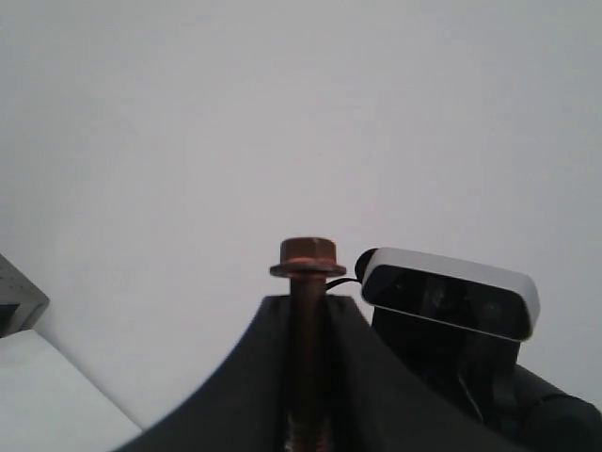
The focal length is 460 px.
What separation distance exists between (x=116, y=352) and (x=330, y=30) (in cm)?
60.0

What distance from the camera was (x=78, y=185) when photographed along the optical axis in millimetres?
775

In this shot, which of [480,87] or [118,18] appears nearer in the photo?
[480,87]

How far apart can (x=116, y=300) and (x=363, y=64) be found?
533mm

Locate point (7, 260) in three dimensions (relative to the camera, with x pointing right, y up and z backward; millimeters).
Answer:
(-497, -92, -791)

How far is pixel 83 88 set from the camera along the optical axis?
2.587ft

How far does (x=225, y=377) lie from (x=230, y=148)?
0.667 meters

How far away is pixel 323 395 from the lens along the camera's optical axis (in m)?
0.105

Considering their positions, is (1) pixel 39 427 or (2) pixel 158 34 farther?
(2) pixel 158 34

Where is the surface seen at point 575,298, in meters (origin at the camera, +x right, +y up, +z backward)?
(0.357, -0.121, -0.613)

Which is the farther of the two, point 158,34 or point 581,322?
point 158,34

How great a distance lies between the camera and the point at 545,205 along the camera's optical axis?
0.632 m

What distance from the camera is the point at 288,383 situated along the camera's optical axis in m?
0.105

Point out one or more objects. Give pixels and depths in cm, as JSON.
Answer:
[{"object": "held bolt", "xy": [304, 330], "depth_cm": 10.8}]

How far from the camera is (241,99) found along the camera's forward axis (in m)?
0.732

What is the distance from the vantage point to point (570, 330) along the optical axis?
611mm

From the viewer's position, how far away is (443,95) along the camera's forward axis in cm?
67.3

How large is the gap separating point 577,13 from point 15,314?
933mm
